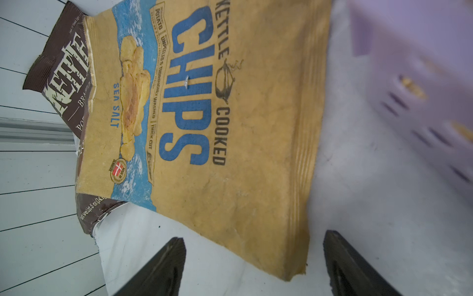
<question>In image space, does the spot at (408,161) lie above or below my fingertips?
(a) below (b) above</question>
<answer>b</answer>
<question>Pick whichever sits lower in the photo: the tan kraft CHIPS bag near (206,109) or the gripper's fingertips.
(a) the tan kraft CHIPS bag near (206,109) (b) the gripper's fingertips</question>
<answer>b</answer>
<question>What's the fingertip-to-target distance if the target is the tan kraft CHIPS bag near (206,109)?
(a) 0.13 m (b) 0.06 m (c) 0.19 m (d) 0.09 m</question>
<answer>d</answer>
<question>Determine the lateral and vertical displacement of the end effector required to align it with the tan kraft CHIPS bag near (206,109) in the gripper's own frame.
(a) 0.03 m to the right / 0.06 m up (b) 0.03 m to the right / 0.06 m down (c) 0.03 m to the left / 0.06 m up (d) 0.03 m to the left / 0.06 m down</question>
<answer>c</answer>
